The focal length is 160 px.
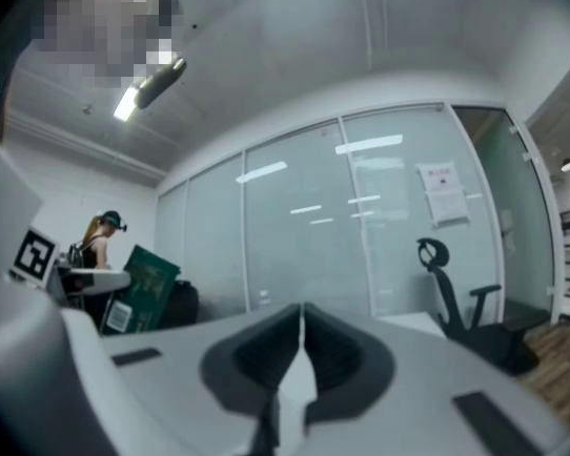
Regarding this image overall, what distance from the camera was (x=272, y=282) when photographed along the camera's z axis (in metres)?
1.34

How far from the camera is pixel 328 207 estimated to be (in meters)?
1.21

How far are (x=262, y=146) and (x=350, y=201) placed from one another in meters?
1.13

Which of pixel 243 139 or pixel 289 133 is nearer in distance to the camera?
pixel 289 133

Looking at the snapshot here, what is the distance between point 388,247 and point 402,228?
170 mm

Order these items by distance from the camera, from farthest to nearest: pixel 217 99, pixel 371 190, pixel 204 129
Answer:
pixel 204 129 > pixel 217 99 > pixel 371 190

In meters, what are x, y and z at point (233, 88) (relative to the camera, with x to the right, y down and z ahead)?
(-0.804, -2.053, 1.865)

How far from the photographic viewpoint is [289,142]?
1470mm

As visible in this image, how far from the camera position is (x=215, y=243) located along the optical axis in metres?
1.71

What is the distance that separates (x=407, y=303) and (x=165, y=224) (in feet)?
10.69

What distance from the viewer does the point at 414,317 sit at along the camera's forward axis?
22.57 inches

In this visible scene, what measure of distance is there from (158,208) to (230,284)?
230.7 centimetres

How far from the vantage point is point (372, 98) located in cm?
114.4

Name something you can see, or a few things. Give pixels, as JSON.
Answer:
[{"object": "pack", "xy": [142, 288]}, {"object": "chair", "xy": [448, 297]}]

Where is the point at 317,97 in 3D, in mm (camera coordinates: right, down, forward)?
(319, -1442, 1416)

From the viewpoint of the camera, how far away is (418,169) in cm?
92.2

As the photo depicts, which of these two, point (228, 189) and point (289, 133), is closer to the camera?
point (289, 133)

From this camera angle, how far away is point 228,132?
76.58 inches
